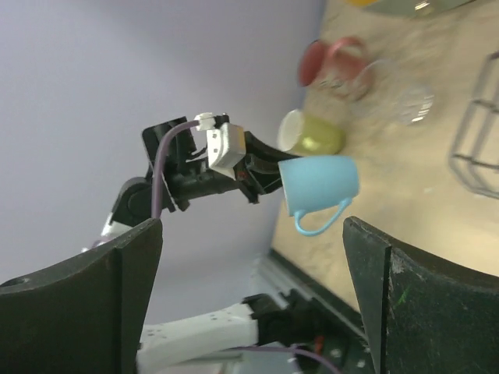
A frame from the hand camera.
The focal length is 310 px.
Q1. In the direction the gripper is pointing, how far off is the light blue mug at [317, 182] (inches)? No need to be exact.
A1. 7 inches.

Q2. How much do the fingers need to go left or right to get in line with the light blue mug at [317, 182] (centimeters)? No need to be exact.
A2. Right by 9 centimeters.

